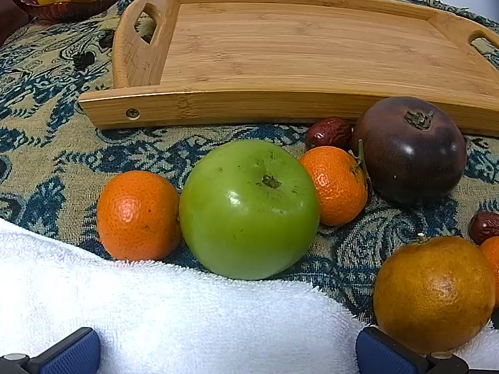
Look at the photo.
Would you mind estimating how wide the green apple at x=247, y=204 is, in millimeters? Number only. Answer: 57
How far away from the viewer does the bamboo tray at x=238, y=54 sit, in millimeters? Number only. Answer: 292
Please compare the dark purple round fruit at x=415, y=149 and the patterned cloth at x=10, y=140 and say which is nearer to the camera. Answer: dark purple round fruit
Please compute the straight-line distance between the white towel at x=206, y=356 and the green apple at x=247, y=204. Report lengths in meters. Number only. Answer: 0.059
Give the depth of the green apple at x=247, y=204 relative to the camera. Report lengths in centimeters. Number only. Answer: 14.4
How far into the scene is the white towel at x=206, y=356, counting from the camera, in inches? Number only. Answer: 5.6
